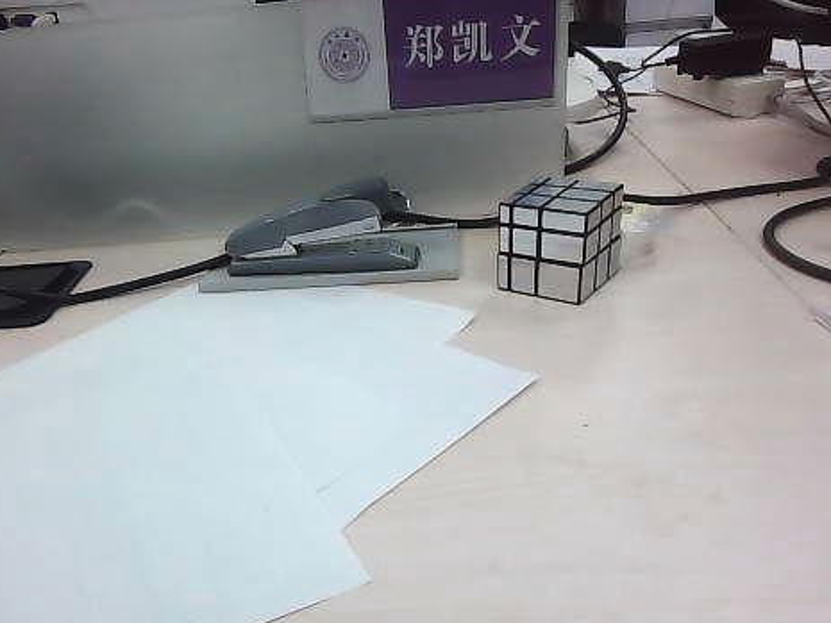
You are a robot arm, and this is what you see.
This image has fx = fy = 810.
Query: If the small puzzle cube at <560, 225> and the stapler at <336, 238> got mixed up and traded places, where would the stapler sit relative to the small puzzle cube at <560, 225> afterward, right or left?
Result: Right
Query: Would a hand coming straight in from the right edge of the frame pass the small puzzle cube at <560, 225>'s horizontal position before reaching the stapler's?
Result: Yes
